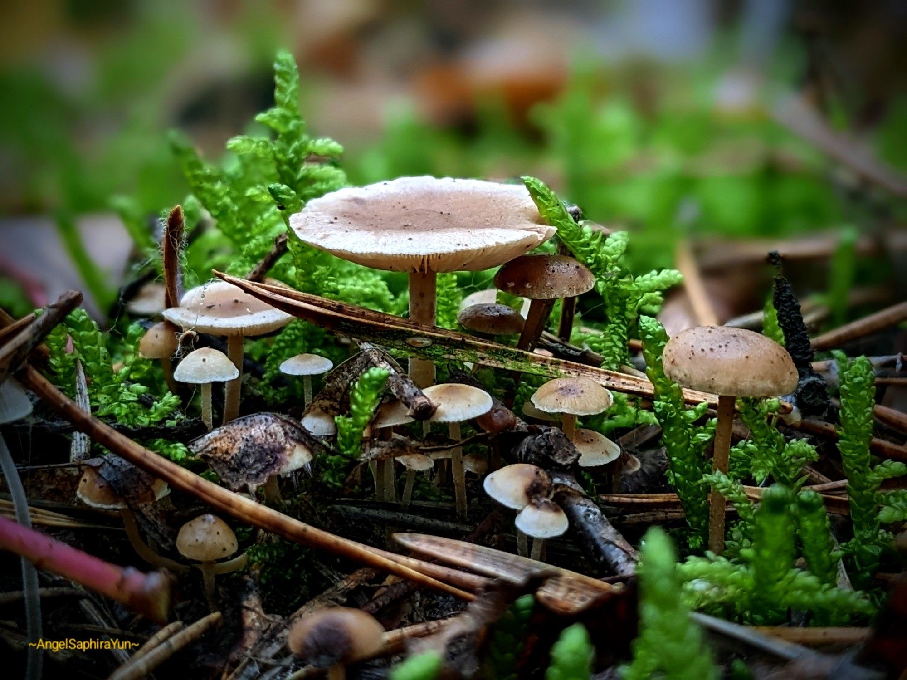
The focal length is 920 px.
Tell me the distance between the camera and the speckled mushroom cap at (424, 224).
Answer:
4.1 inches
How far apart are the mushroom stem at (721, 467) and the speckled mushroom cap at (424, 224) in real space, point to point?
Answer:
1.6 inches
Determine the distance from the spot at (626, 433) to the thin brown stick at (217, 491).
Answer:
2.0 inches
